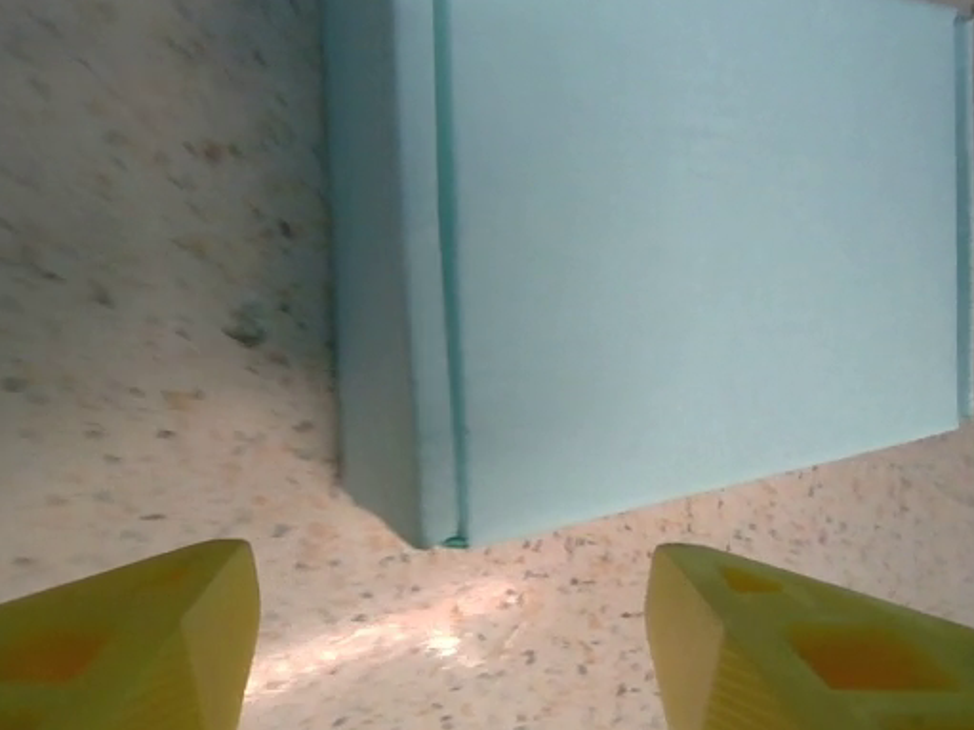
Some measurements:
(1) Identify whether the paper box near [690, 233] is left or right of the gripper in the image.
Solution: right
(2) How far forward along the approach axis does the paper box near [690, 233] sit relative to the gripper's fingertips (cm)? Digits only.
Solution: 6.2
